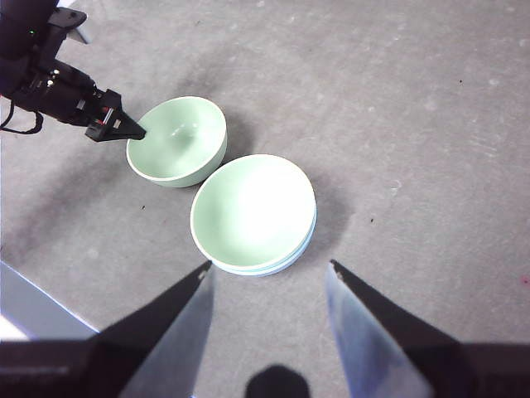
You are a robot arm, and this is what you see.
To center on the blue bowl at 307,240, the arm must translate right.
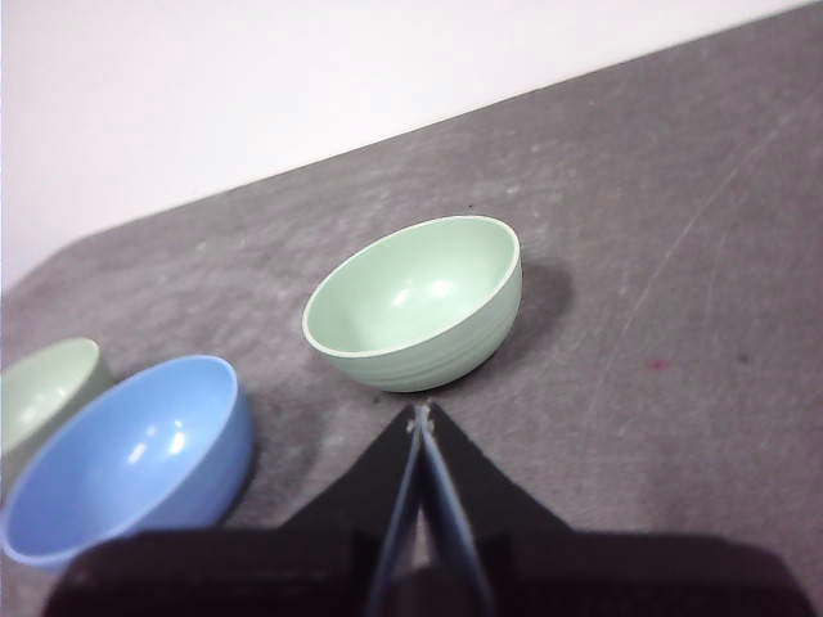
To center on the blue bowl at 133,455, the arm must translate left.
